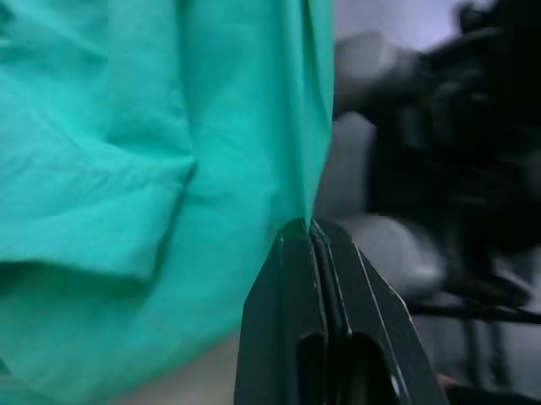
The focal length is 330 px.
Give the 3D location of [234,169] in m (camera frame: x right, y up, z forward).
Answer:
(-0.011, 0.010, 0.105)

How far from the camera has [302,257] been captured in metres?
0.074

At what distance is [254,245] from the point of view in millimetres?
100

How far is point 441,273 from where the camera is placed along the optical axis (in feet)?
1.077

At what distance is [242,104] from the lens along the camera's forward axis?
0.351 ft

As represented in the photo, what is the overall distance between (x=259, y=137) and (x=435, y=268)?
0.950 ft

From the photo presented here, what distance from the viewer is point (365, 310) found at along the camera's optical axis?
0.203 feet

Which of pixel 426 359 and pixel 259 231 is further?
pixel 259 231

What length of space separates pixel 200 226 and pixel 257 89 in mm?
47

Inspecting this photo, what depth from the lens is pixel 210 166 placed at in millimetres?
106

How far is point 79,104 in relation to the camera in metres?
0.111

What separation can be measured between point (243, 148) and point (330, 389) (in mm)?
71

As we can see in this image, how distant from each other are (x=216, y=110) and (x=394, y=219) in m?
0.287

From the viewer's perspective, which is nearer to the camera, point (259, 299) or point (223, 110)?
point (259, 299)

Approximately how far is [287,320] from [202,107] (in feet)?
0.253

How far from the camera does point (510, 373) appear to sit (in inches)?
31.62

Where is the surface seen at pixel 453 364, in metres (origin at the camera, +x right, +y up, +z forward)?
(0.442, -0.396, 0.796)

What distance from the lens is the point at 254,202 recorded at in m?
0.102

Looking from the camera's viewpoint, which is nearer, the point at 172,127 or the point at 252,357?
the point at 252,357

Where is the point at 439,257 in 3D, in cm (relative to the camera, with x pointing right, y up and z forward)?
(16.9, -5.6, 33.2)

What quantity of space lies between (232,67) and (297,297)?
0.078 metres
